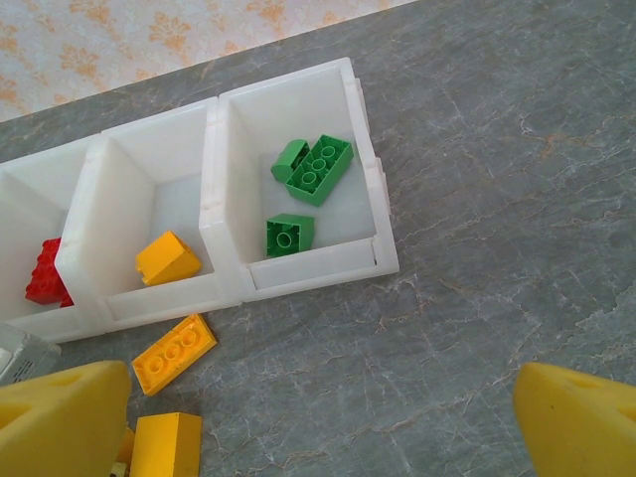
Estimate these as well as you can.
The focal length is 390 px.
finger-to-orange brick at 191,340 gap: 246 mm
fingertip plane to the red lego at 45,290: 229 mm
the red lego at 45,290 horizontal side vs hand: left
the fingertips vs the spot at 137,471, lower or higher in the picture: higher
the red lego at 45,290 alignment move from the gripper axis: 257 mm left and 130 mm down
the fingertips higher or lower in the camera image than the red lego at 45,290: lower
